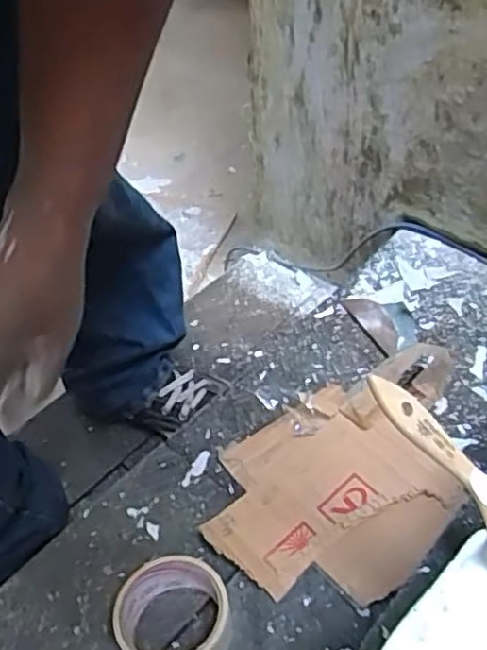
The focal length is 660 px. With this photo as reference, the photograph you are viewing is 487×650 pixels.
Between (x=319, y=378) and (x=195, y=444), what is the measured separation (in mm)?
154

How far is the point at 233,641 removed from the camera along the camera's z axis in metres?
0.53

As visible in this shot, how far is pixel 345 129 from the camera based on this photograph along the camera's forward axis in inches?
33.91

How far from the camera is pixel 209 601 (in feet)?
1.82

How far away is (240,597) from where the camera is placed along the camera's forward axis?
55.7cm

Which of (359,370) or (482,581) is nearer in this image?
(482,581)

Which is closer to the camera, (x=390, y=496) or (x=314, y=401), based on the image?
(x=390, y=496)

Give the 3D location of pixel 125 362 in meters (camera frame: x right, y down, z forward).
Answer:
(-0.140, 0.045, 0.804)

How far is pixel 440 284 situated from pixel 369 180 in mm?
174

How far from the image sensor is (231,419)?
691 mm

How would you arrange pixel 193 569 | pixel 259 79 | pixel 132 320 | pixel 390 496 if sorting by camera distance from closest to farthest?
pixel 193 569 → pixel 390 496 → pixel 132 320 → pixel 259 79

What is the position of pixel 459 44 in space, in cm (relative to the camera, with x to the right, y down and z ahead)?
(22.4, -28.8, 69.1)

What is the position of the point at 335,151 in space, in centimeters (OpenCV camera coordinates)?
(12.3, -22.9, 89.2)

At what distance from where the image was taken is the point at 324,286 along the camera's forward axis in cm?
104.3

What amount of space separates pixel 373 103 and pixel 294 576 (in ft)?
1.82

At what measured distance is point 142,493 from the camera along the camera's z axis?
0.64 meters

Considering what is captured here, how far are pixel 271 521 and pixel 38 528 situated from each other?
249 mm

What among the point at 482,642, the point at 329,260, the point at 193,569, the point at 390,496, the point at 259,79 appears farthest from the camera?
the point at 329,260

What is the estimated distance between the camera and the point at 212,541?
57.2 cm

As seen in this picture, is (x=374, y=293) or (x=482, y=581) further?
(x=374, y=293)

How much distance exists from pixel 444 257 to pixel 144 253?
1.226 feet

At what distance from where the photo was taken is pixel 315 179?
0.95 metres

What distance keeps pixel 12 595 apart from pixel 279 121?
670mm
